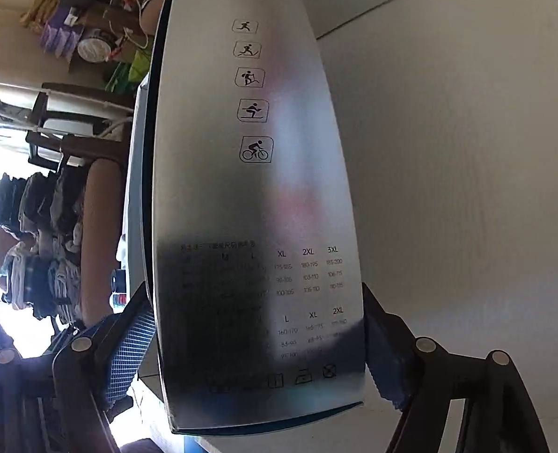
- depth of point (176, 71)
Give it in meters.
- Around 0.095 m.
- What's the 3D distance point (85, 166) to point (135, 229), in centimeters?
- roughly 104.8 cm
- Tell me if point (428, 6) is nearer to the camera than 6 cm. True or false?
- False.
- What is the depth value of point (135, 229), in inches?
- Around 9.7 in.
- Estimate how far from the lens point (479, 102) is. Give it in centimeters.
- Roughly 11.5 cm.
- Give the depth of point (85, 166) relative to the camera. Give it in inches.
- I'd estimate 39.6 in.
